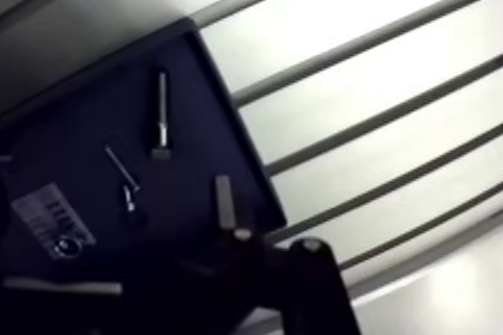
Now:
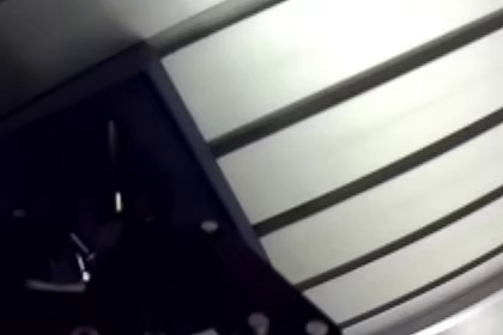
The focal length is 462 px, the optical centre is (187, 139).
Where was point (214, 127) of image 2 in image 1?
[236, 84]
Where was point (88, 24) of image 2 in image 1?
[146, 3]
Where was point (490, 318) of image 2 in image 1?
[471, 266]
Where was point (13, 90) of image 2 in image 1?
[85, 52]
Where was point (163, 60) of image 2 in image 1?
[201, 31]
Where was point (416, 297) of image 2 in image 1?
[403, 242]
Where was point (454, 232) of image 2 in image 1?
[431, 181]
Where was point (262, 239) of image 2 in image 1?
[273, 179]
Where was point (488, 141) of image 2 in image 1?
[452, 102]
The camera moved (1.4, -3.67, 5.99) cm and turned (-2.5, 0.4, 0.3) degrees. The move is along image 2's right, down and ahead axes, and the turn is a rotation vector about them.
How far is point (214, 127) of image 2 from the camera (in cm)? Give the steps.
In image 1: (236, 84)
Lens distortion: small
Without the rotation = (236, 84) rotated by (2.5, -0.4, -0.3) degrees = (233, 63)
Parallax in y = 63 − 127 = -64 px
Pixels from centre = 63 − 139 = -76 px
Depth = (focal length × move down − pixels from centre × move ahead) / parallax = (462 × (-3.67) − (-76) × 5.99) / (-64) = (-1695.54 − (-455.24)) / (-64) = -1240.3 / (-64) = 19.4 cm
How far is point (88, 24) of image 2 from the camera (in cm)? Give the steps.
In image 1: (146, 3)
Lens distortion: too large to triangulate
Estimated depth ≈ 16.7 cm
